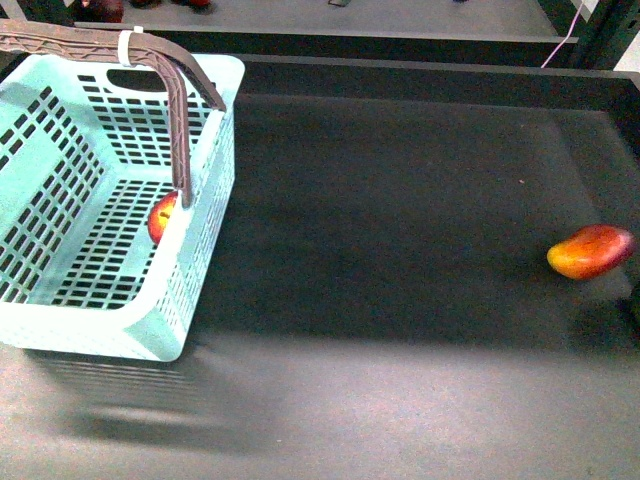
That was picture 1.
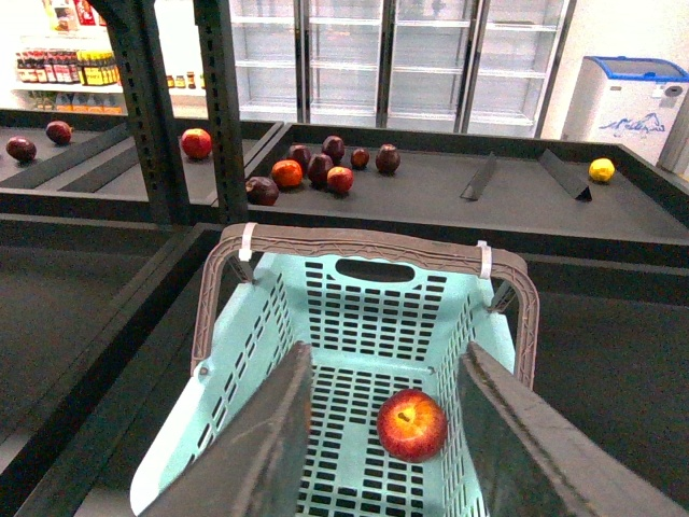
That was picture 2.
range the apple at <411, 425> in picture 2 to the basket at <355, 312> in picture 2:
16.6cm
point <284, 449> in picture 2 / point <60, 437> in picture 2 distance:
56.1cm
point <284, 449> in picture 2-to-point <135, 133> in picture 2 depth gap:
72.3cm
